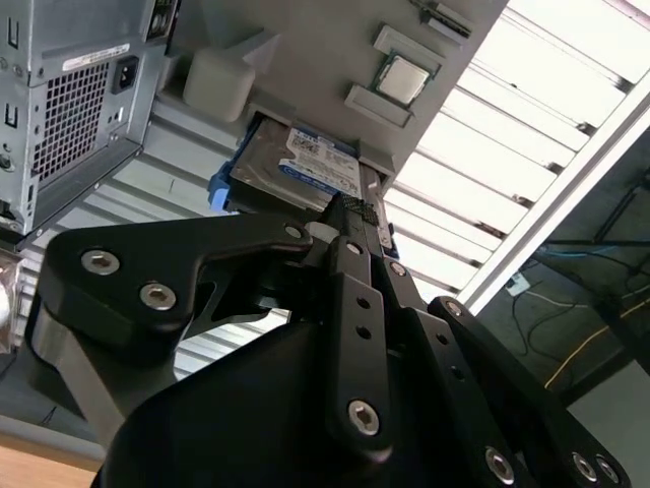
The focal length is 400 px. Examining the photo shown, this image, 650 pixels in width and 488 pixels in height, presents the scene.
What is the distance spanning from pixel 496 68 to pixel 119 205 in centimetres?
37.3

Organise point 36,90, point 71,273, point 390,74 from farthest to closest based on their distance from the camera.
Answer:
1. point 390,74
2. point 36,90
3. point 71,273

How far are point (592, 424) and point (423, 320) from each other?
6.556ft

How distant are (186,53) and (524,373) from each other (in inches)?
12.96

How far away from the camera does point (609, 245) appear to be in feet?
3.88

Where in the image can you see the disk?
(300,164)

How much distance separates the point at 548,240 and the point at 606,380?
0.77 meters

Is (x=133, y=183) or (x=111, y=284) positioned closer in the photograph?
(x=111, y=284)

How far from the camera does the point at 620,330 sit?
4.319ft

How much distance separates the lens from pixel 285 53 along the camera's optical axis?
31.7 centimetres

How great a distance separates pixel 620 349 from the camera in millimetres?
1580

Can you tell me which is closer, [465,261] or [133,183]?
[133,183]

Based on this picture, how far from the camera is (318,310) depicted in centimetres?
10.1

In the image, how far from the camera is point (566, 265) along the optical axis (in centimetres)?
135.3

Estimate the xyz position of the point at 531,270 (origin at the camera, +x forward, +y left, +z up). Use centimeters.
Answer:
(138.5, -72.1, -9.9)

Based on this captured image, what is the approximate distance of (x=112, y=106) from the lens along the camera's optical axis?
0.996 feet

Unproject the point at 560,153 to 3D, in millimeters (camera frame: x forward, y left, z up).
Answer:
(358, -213, 80)

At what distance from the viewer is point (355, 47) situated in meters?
0.31
